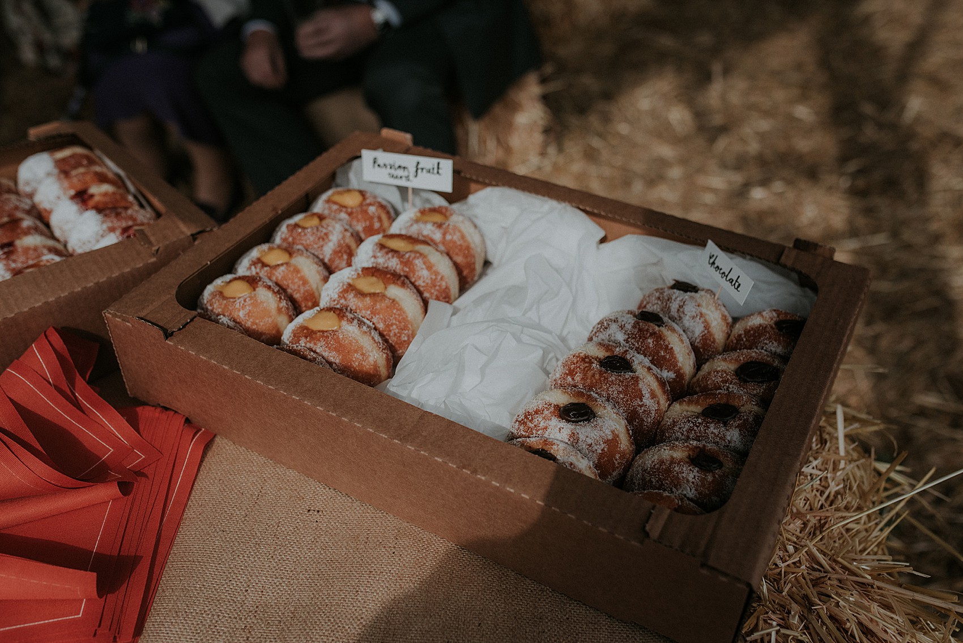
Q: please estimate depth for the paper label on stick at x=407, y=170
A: 755 millimetres
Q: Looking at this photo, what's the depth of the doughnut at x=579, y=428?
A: 580 millimetres
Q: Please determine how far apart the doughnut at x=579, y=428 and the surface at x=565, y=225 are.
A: 229 millimetres
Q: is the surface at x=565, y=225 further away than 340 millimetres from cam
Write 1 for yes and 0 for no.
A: 1
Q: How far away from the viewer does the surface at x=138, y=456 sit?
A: 618 millimetres
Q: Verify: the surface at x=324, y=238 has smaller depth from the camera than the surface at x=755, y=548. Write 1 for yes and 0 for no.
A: 0
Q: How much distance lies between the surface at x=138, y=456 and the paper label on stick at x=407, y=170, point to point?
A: 335 millimetres
